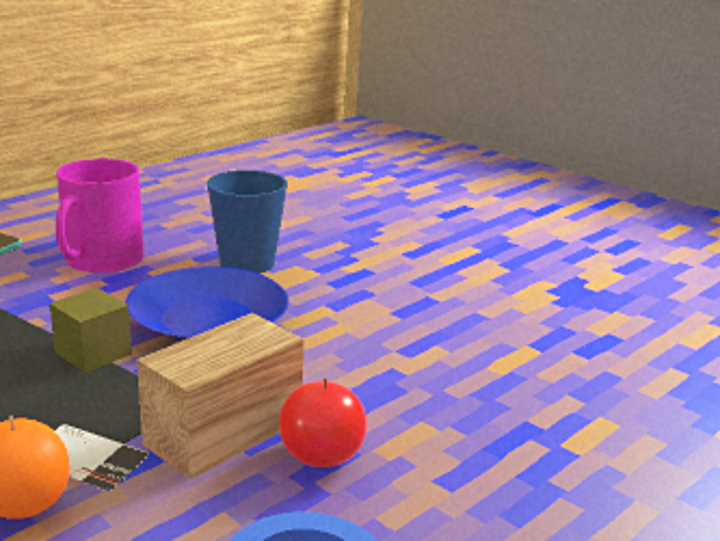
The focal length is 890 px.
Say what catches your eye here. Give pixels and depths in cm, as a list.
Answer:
- card (98, 457): 66.9 cm
- plate (204, 299): 92.9 cm
- mug (100, 215): 96.0 cm

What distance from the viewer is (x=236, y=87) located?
4.984 feet

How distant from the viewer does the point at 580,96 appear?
1.375 m

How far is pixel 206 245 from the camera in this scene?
1.075 metres

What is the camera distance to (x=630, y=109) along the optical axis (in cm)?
132.9

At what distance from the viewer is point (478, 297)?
0.982 meters

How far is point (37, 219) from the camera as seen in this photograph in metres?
1.125

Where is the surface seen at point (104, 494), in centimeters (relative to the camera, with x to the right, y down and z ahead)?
(-18.7, 16.4, 63.2)

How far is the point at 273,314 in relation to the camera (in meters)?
0.878

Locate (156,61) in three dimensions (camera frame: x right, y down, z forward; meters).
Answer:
(-0.316, -0.323, 1.382)

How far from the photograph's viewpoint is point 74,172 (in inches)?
39.82
